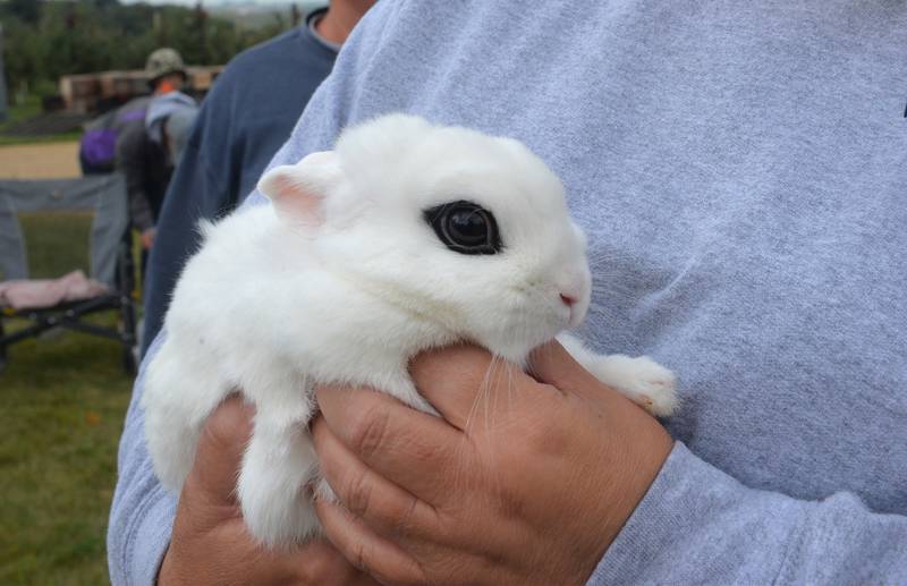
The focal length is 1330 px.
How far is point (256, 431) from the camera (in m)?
1.11
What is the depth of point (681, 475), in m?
1.03
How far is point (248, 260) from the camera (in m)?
1.13
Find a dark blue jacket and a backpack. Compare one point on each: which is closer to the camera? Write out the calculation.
Dark blue jacket: at (230, 150), depth ≈ 188.3 cm
Backpack: at (108, 136), depth ≈ 482.8 cm
Compare the depths: 188.3 < 482.8
Closer to the camera: dark blue jacket
